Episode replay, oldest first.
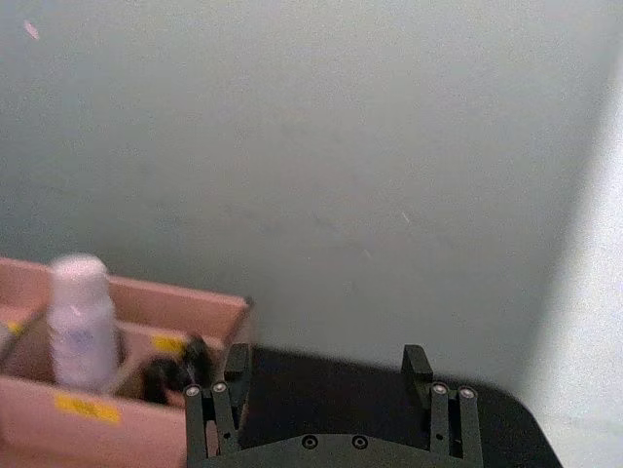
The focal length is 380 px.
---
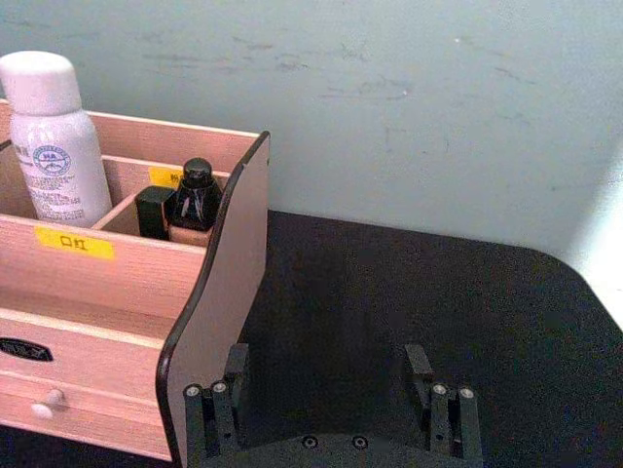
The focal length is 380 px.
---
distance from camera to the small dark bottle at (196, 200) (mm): 229
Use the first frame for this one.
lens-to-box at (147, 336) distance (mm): 323
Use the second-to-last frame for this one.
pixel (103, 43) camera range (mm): 422
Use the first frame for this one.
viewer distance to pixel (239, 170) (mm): 451
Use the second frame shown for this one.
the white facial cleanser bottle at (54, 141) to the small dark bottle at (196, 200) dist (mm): 85
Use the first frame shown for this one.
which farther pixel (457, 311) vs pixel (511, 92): pixel (457, 311)
